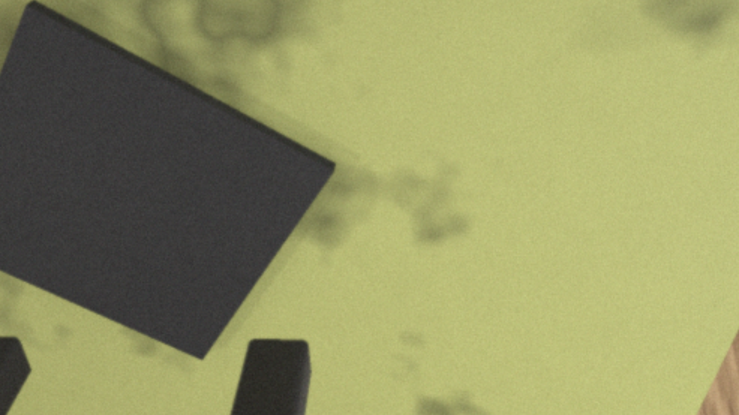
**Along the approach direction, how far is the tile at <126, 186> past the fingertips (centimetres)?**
Still 5.6 centimetres.

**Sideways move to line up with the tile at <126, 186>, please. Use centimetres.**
It comes to 2.1 centimetres to the left.

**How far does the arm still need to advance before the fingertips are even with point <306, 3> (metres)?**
Roughly 0.060 metres ahead of the tips.

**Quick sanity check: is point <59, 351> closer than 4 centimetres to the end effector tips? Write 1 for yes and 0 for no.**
0

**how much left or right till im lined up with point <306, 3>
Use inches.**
About 1.0 inches to the right, I think.

